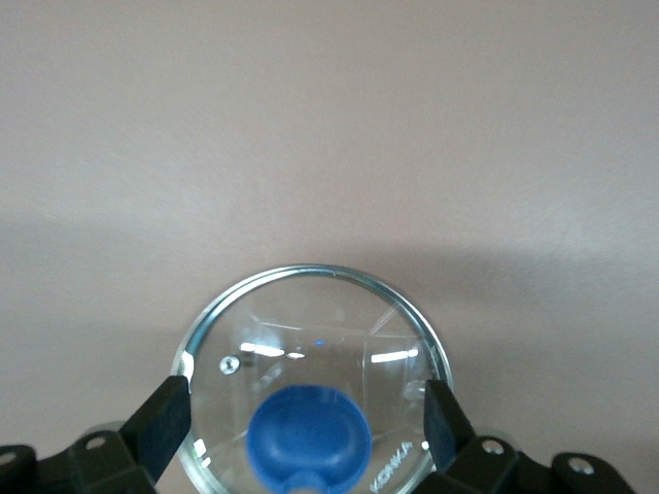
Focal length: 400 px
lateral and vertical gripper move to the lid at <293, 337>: Left by 14 mm, up by 2 mm
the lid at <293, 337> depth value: 248 mm
